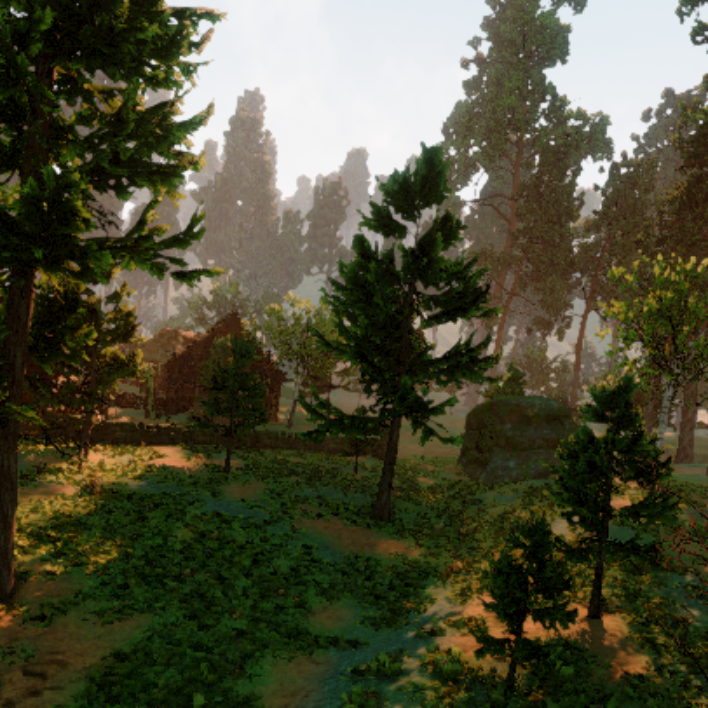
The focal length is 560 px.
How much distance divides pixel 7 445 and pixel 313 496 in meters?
13.1

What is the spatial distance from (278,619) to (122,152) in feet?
39.4

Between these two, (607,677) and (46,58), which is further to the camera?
(46,58)

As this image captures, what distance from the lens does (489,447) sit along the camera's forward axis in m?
30.9

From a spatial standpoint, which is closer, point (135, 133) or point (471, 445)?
point (135, 133)

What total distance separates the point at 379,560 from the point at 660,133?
247ft

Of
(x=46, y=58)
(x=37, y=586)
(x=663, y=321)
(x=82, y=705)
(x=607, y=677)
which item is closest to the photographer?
(x=82, y=705)

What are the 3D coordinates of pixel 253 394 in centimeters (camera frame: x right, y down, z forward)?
(-459, 198, 2541)

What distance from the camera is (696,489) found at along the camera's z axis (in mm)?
27331

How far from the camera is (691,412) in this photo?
4231cm

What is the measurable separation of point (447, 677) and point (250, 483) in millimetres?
14593

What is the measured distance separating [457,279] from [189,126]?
11.0 meters

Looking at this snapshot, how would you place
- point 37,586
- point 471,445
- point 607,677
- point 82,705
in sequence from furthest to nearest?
point 471,445
point 37,586
point 607,677
point 82,705

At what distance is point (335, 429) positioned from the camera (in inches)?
795

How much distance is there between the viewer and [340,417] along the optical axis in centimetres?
2144

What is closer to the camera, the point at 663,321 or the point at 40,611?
the point at 40,611

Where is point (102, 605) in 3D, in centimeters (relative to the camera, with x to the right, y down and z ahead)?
(-646, 650, 1378)

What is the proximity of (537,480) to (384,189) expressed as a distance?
51.2 ft

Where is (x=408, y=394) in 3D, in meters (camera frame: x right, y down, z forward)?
(1.83, 1.45, 18.63)

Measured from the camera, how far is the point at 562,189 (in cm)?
6095

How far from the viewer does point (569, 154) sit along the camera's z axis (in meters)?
59.8

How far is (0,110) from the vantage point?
14.0 metres

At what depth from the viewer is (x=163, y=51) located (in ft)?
41.9
